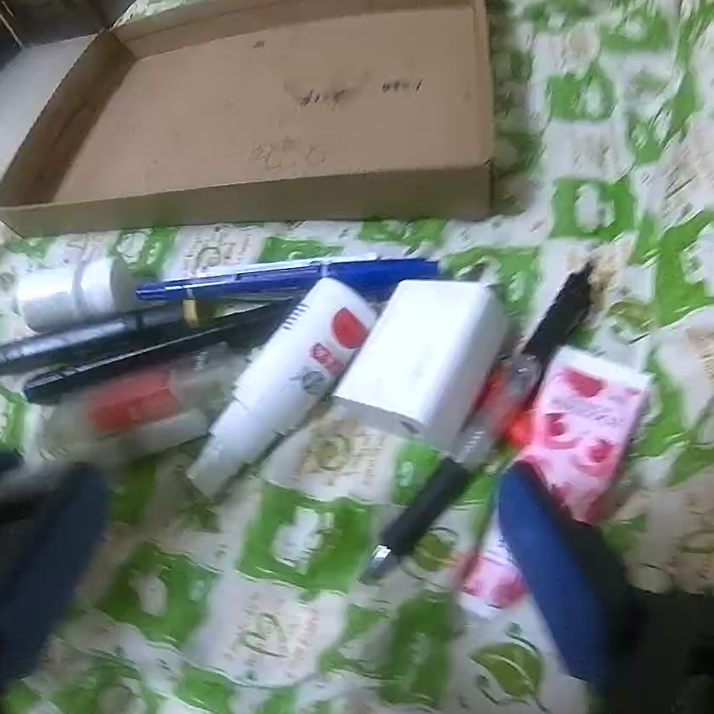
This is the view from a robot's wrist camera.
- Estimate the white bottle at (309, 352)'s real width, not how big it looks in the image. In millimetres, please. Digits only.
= 28
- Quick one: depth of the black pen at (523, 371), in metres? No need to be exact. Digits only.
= 0.17
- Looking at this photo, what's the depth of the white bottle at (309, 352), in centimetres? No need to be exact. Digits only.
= 20
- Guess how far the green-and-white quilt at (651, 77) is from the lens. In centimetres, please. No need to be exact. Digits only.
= 20
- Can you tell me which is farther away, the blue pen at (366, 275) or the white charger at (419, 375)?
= blue pen
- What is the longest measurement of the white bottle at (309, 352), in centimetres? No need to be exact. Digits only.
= 10
